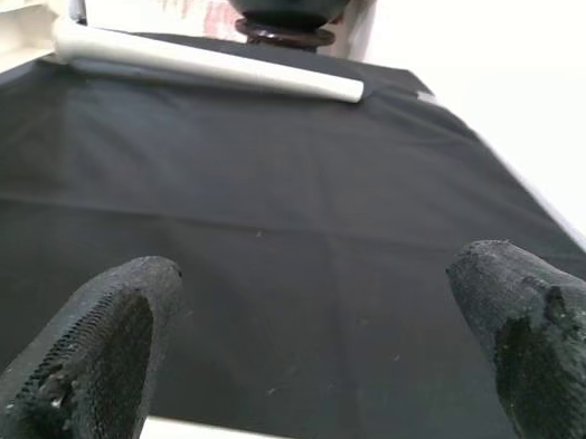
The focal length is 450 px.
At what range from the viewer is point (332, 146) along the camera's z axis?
1.685ft

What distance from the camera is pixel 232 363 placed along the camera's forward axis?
0.242 m

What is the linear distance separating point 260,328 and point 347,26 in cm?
115.0

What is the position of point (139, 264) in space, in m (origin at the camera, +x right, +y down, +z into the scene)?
(-0.031, 0.009, 0.090)

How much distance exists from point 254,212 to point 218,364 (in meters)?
0.156

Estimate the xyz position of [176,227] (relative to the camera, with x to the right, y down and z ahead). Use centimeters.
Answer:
(-8.8, 0.6, 34.1)

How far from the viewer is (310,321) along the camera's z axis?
0.277m

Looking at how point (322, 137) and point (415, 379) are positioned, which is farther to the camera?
point (322, 137)

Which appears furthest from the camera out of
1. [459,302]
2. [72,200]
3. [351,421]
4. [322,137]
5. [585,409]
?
[322,137]

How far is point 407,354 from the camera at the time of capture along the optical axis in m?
0.265

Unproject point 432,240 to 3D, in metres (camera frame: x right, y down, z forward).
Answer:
(0.115, 0.018, 0.378)

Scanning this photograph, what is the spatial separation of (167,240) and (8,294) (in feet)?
0.340

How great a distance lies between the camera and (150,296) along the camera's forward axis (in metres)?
0.082

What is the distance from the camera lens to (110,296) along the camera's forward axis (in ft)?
0.243

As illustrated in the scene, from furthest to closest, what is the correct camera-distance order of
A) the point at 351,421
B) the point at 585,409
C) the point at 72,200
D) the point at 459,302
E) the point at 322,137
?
the point at 322,137
the point at 72,200
the point at 351,421
the point at 459,302
the point at 585,409

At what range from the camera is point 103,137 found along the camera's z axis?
445 mm

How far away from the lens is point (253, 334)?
261 millimetres

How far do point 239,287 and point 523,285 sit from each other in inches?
9.06

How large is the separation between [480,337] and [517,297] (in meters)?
0.018

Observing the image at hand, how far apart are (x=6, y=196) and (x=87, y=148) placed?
10.1cm

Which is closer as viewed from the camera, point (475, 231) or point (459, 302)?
point (459, 302)

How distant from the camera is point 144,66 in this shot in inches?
23.80
